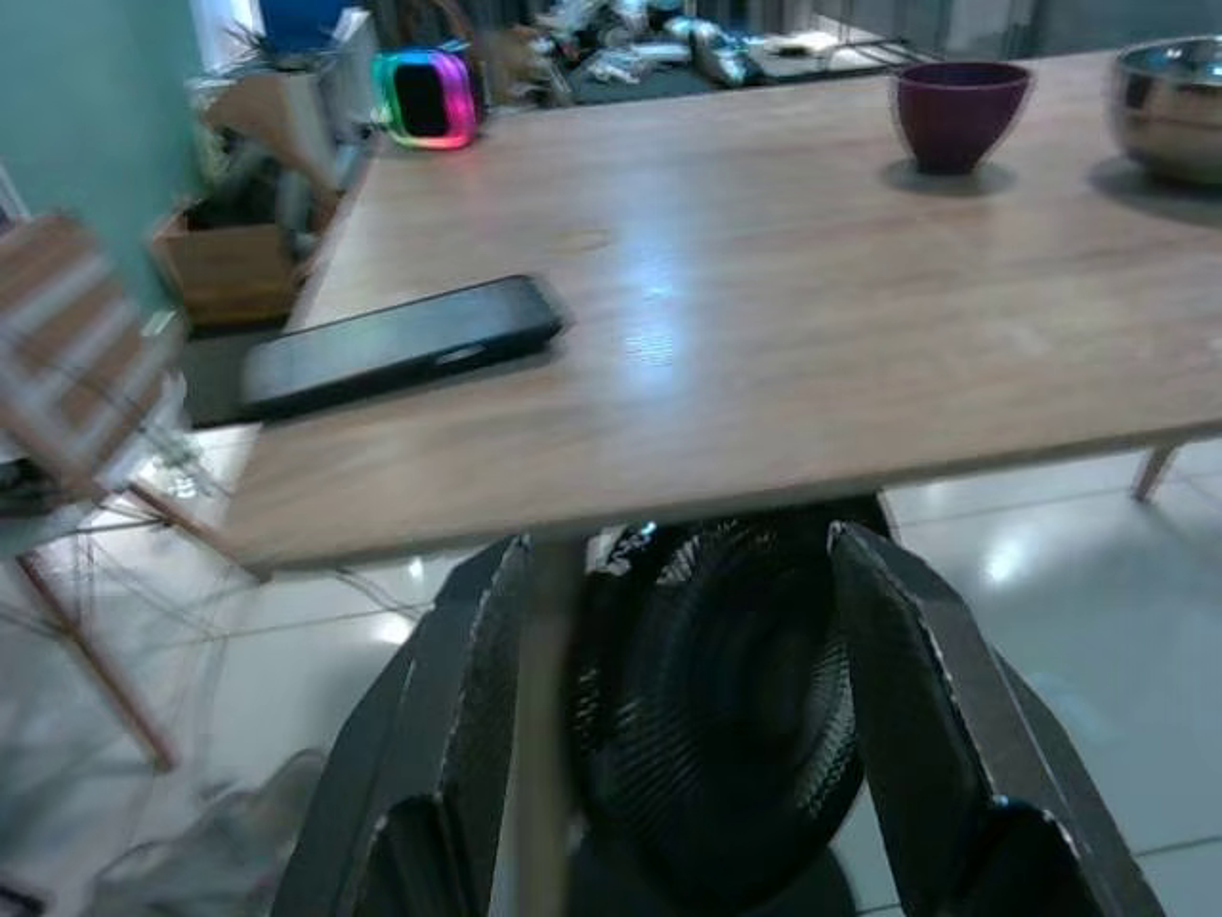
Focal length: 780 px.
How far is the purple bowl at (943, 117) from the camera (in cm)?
50.1
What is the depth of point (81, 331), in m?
0.864
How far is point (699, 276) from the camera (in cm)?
42.5
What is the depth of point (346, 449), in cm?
30.6
